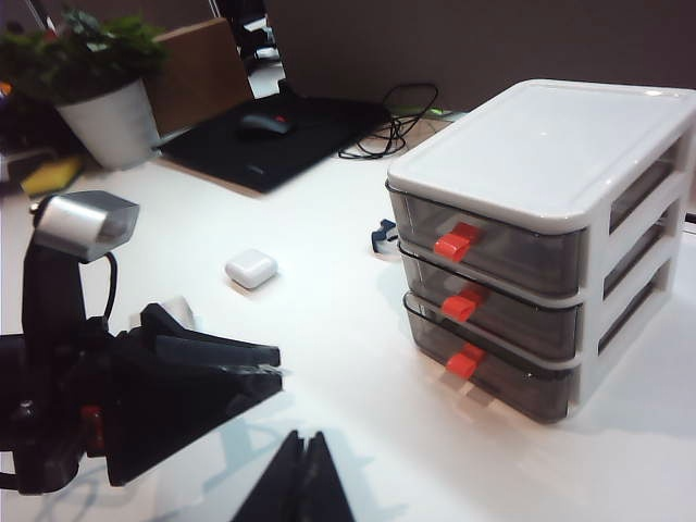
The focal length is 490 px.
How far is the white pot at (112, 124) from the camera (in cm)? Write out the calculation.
Physical span ≈ 13.2 cm
Edges: (100, 97), (123, 168)
Span in pixels = √((123 − 100)² + (168 − 97)²) = 75 px
Distance = focal length × physical span / span in pixels = 490 × 13.2 / 75 = 86.2 cm
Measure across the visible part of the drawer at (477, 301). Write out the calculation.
Physical span ≈ 11.9 cm
Edges: (406, 275), (575, 338)
Span in pixels = √((575 − 406)² + (338 − 275)²) = 180 px
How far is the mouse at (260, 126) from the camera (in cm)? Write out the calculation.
Physical span ≈ 9.7 cm
Edges: (238, 126), (294, 126)
Span in pixels = 294 − 238 = 56 px
Distance = focal length × physical span / span in pixels = 490 × 9.7 / 56 = 84.9 cm
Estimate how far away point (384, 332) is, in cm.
43.0
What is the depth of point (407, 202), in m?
0.317
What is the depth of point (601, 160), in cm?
27.1
